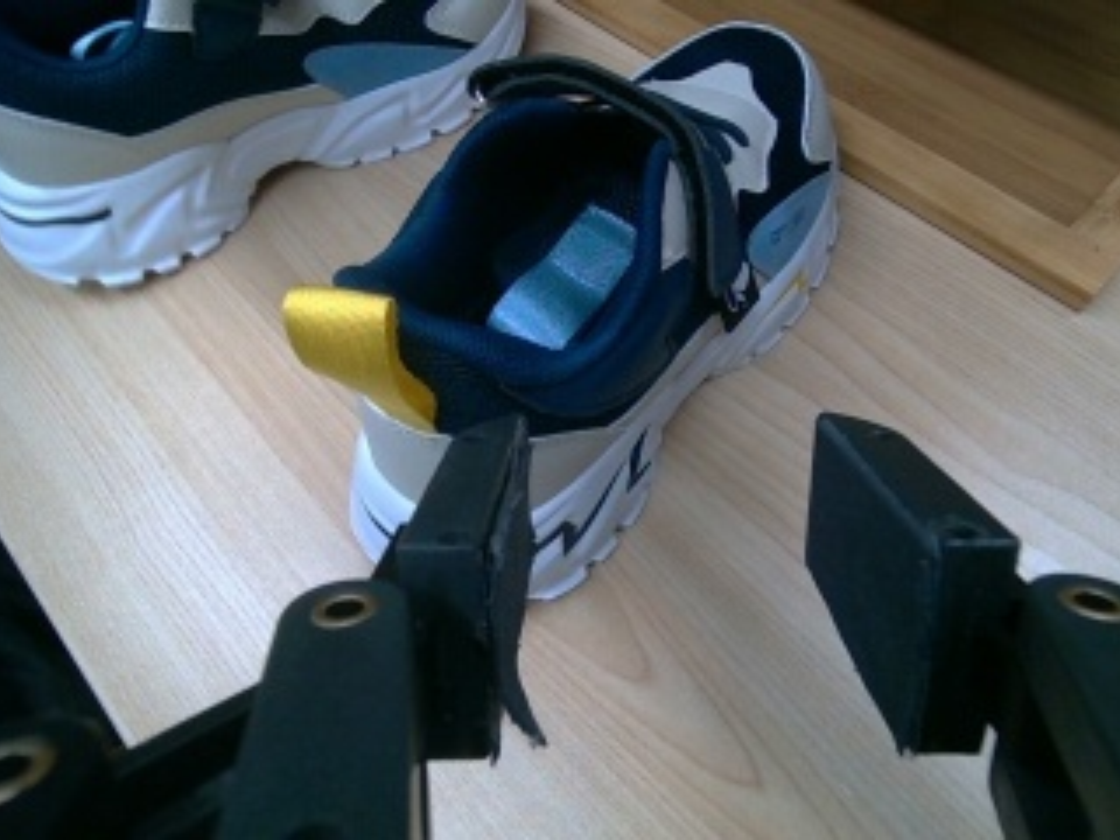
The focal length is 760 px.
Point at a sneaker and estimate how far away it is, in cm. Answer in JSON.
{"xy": [607, 257], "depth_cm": 21.1}
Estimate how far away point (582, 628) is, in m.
0.220
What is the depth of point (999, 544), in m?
0.071
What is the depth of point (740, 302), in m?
0.207
